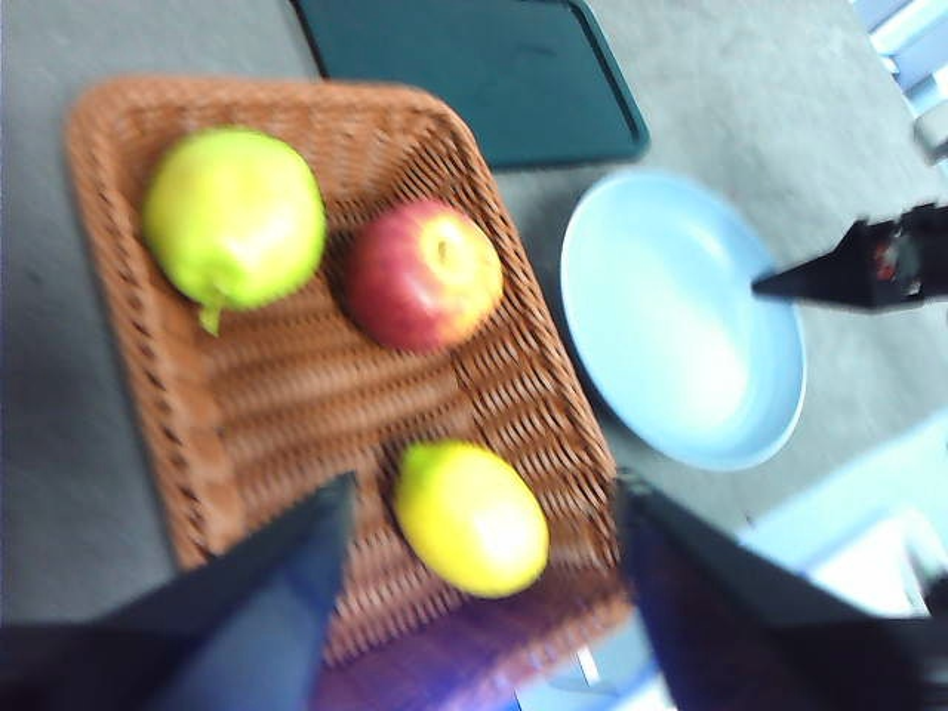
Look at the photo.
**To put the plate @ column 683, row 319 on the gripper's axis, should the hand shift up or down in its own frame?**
Down.

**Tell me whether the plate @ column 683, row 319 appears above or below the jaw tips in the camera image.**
Above.

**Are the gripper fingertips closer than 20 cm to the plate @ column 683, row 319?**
No.

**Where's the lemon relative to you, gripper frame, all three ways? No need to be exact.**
Left 1 cm, down 9 cm, forward 13 cm.

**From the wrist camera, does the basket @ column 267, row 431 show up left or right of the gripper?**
Left.

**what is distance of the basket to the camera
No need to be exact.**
31 cm.

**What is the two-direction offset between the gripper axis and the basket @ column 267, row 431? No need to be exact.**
Left 10 cm, down 7 cm.

